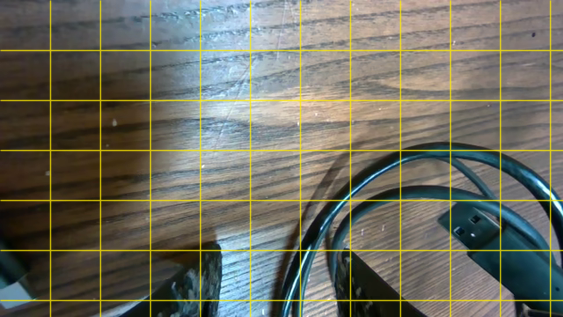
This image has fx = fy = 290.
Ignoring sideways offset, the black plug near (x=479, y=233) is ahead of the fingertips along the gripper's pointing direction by 29 millimetres.
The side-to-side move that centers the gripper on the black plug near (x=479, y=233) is 89 millimetres to the right.
